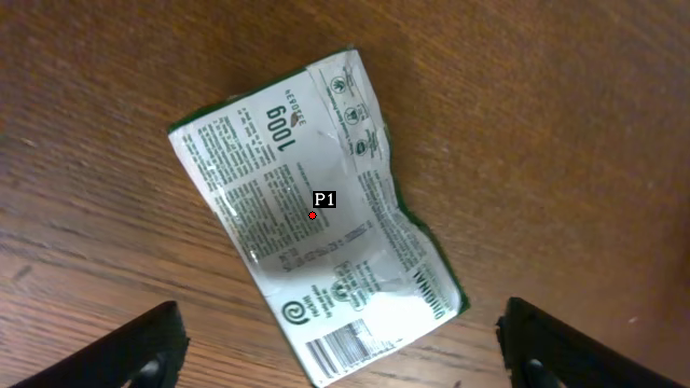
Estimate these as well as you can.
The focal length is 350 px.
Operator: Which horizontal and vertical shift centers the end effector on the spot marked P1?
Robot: left: 0.3 inches, then up: 1.1 inches
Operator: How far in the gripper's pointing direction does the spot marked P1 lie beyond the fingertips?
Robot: 0.4 inches
